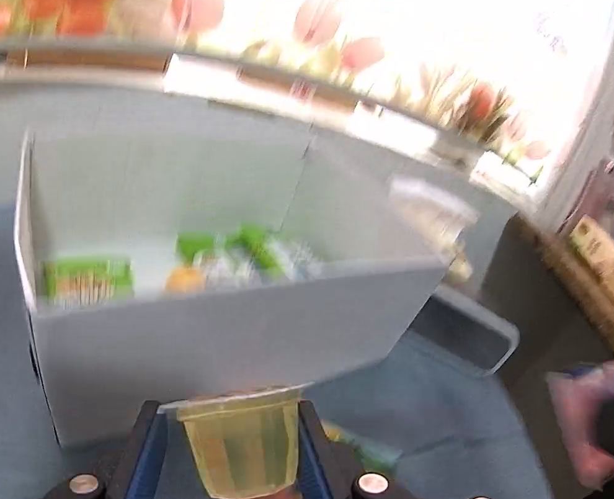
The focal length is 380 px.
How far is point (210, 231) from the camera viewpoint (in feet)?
1.293

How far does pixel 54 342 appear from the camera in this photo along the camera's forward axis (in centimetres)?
12.1

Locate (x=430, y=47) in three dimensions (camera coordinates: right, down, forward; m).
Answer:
(0.192, -0.296, 0.482)

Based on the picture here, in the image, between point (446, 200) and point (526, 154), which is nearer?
point (446, 200)

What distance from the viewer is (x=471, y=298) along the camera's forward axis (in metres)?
0.366

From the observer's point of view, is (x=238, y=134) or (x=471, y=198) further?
(x=471, y=198)

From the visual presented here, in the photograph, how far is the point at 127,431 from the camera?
18.7cm

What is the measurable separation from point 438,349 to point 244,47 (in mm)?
400

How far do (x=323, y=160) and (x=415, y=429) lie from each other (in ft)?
0.903

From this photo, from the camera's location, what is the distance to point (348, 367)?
0.304m

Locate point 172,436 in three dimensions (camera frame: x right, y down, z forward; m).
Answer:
(-0.081, 0.115, 0.205)

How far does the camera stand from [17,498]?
0.416 ft

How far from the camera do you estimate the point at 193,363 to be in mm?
180

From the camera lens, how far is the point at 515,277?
823mm

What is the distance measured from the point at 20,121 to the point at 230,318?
1.372 ft

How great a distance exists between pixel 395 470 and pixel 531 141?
27.62 inches

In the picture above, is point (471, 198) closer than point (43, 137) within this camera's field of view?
No

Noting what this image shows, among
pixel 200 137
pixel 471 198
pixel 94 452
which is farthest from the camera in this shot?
pixel 471 198

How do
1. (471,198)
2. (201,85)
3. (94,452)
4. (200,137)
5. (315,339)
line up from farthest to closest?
1. (471,198)
2. (201,85)
3. (200,137)
4. (315,339)
5. (94,452)

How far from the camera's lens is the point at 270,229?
1.458 ft

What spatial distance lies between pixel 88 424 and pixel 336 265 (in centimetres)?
27.8

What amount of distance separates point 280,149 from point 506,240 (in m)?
0.580

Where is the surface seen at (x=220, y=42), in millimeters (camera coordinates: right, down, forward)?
(-87, -245, 392)
